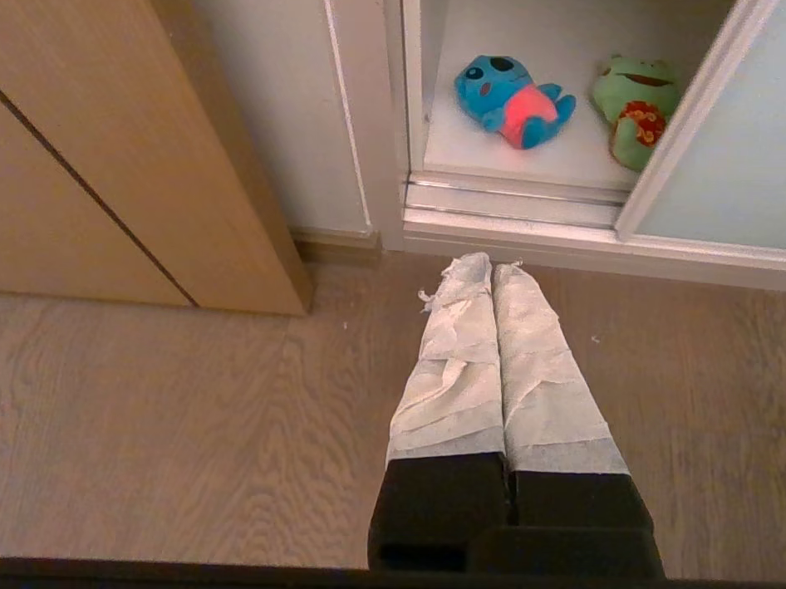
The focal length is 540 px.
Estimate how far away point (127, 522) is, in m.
0.682
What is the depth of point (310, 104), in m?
0.560
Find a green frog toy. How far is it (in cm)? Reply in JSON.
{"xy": [636, 107], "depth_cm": 78.5}
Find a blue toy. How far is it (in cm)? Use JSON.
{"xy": [513, 103], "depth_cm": 78.0}
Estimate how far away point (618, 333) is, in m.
0.801
